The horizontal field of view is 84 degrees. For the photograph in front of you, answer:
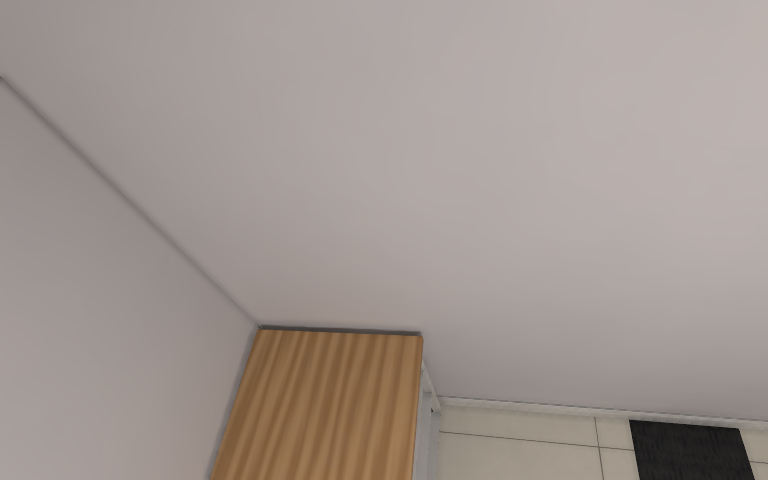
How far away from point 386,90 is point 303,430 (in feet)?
3.302

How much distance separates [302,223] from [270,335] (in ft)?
2.069

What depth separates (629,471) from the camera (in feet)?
5.651

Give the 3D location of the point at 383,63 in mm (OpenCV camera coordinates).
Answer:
(-1, -254, 615)

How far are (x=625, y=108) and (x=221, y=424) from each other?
4.348 ft

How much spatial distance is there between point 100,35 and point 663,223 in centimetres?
100.8

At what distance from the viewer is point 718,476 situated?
1648mm

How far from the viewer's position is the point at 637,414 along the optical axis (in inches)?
69.13

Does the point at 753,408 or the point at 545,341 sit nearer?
the point at 545,341

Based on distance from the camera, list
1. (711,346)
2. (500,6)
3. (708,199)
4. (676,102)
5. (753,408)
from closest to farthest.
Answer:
1. (500,6)
2. (676,102)
3. (708,199)
4. (711,346)
5. (753,408)

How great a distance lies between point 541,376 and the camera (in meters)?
1.578

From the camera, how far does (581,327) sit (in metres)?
1.212

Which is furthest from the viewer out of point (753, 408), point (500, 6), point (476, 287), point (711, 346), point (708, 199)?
point (753, 408)

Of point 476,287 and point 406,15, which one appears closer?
point 406,15

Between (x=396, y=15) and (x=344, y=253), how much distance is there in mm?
605

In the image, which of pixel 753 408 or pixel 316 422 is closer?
pixel 316 422

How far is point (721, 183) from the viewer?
28.15 inches

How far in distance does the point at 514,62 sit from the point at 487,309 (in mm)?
759

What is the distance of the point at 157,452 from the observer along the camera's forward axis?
1.057 meters

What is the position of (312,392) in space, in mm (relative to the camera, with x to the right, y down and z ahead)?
(-218, 464, 1302)

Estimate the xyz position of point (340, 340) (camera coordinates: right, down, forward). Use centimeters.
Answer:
(-14.1, 32.5, 138.4)

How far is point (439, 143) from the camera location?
2.375ft

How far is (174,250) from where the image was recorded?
44.20 inches
